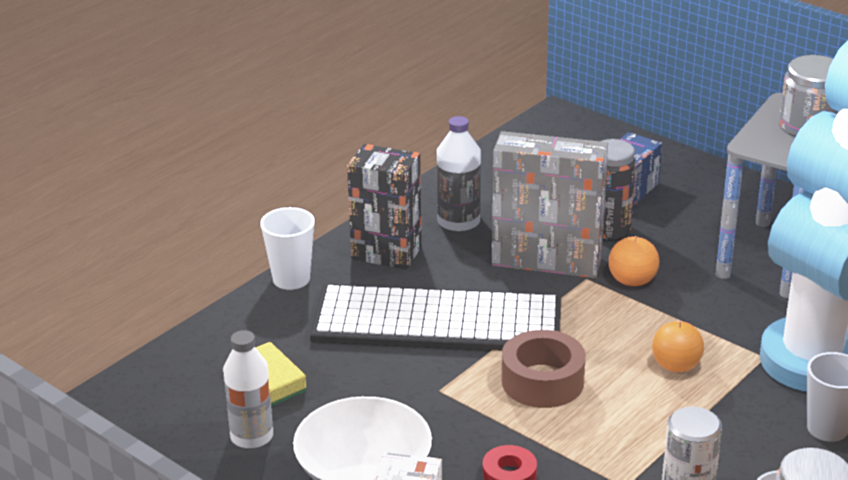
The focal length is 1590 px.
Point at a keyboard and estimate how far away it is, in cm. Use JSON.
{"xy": [430, 316], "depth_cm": 230.7}
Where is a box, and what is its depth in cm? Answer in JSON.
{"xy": [548, 203], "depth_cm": 236.2}
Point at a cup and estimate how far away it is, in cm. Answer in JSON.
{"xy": [828, 396], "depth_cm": 204.5}
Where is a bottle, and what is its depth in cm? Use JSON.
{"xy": [247, 393], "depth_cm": 204.7}
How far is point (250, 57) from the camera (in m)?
4.501
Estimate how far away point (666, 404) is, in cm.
215.9
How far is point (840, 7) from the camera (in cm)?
472.7
